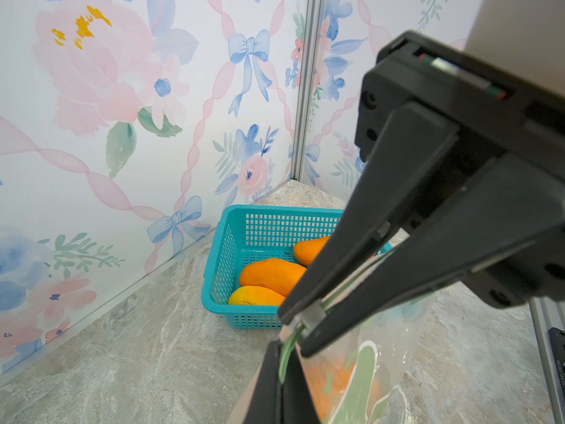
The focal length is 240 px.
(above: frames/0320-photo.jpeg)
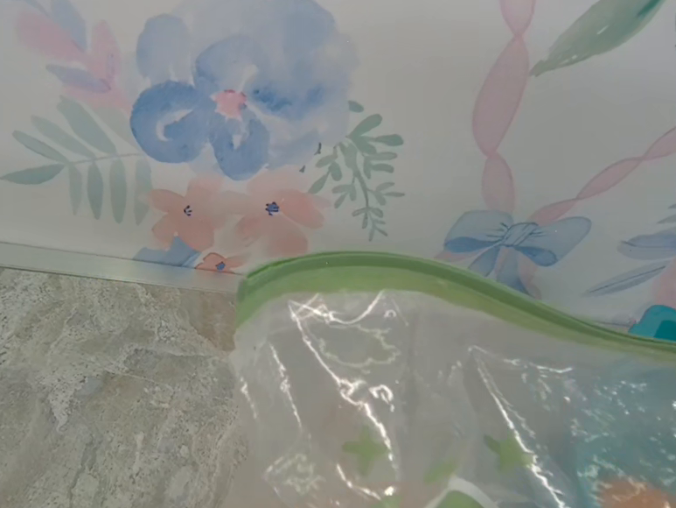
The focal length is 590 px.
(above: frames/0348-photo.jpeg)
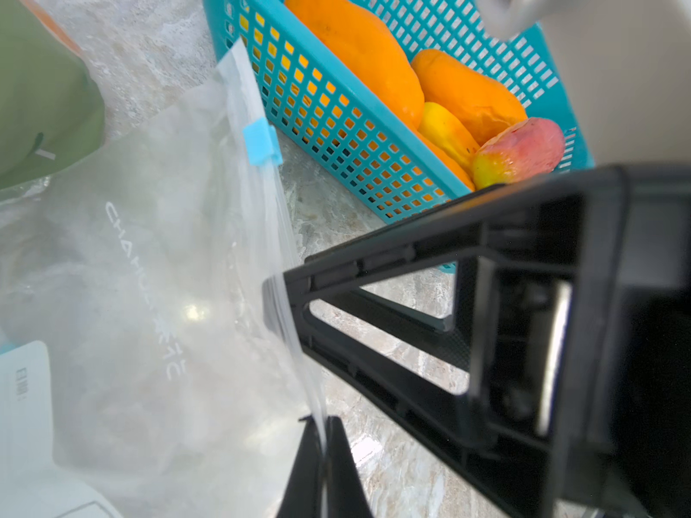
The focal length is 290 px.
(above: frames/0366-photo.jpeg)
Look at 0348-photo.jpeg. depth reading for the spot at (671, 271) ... 68.5 centimetres
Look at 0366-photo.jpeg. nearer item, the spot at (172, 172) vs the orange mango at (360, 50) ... the spot at (172, 172)
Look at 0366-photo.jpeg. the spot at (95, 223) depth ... 17.4 centimetres
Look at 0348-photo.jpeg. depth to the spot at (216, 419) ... 38.8 centimetres
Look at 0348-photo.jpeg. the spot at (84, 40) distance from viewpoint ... 32.8 centimetres
